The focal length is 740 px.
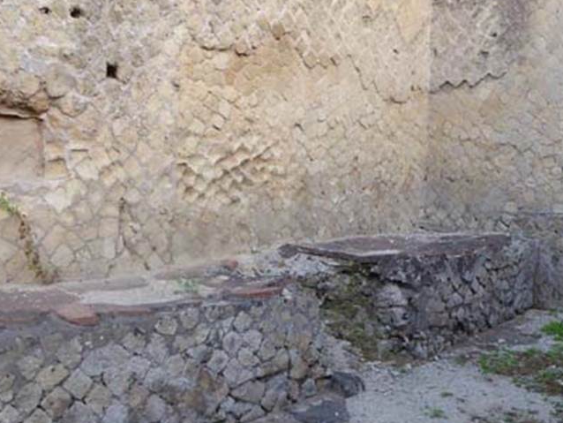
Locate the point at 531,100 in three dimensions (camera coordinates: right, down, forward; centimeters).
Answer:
(228, -101, 666)

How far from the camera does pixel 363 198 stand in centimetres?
649

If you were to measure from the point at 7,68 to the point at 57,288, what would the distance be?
1.14m

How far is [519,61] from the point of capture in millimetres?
6724

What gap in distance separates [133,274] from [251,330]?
952 millimetres

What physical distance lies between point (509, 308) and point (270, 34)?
309 centimetres

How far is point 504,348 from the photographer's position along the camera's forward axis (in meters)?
5.43

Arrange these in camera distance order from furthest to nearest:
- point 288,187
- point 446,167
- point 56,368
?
point 446,167 > point 288,187 > point 56,368

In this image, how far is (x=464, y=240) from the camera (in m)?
6.31

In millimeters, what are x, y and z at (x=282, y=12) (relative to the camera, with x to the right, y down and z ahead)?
(12, -1456, 5455)

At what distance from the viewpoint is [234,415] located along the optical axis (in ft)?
12.2

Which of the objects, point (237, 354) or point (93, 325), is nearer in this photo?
point (93, 325)

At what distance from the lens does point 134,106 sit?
14.4 ft

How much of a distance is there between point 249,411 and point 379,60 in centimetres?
383

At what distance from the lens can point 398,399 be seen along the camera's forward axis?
4.23 metres

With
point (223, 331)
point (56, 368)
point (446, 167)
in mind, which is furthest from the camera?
point (446, 167)

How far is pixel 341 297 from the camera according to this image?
5038 mm

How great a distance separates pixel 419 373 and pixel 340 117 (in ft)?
7.77

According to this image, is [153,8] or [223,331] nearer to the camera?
[223,331]

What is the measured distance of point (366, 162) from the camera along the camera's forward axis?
256 inches

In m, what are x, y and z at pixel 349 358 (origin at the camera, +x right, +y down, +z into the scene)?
(0.45, 0.97, 4.79)

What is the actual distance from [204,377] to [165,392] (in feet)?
0.78

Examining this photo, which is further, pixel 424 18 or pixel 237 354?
pixel 424 18
